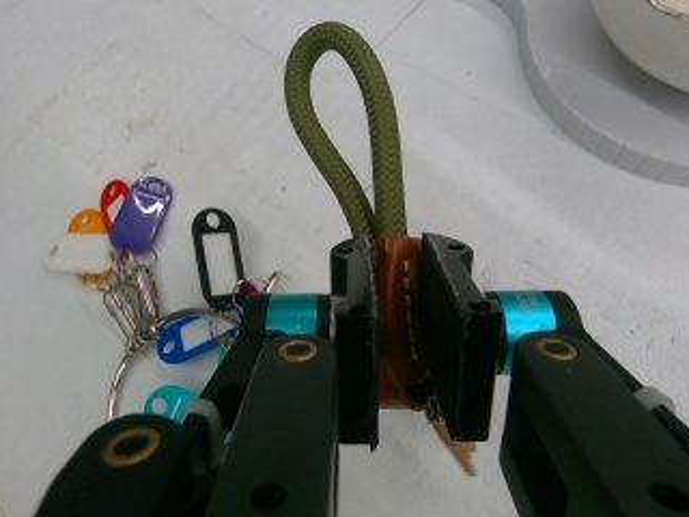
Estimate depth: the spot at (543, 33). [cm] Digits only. 23.8
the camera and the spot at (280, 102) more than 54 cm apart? no
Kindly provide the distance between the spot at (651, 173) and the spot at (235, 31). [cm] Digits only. 24.8
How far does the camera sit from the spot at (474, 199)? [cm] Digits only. 22.7
